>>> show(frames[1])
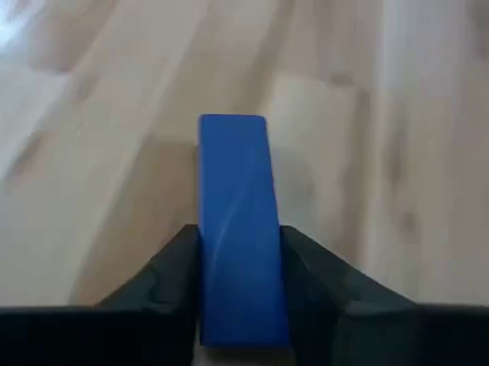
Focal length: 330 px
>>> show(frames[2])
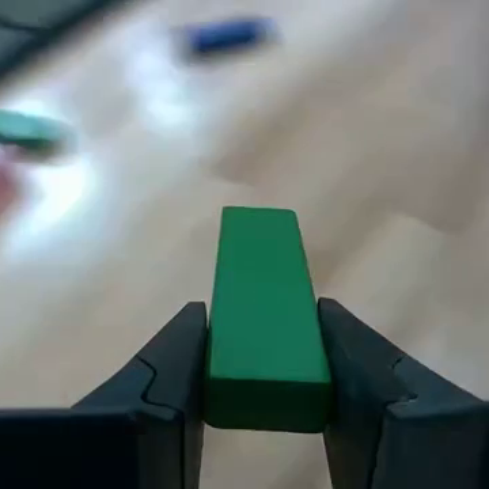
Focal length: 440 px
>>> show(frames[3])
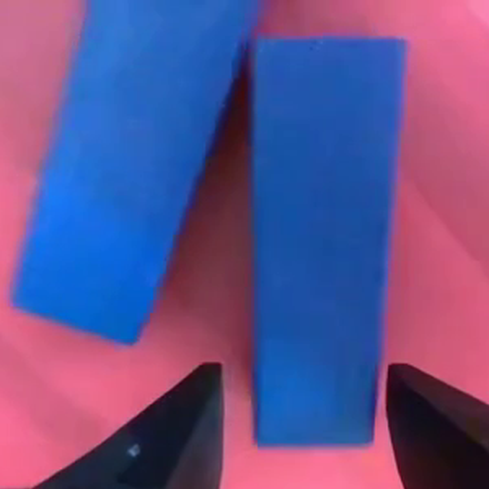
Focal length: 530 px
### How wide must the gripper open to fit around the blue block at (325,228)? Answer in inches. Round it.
about 1 in

